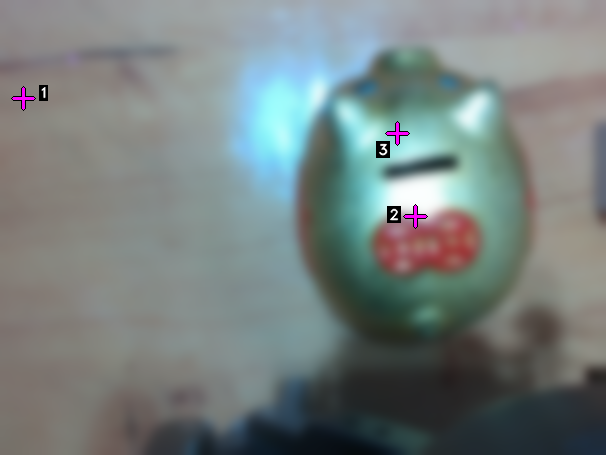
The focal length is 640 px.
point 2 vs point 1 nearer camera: Point 2
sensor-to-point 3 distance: 12.1 inches
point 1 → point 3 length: 10.5 inches
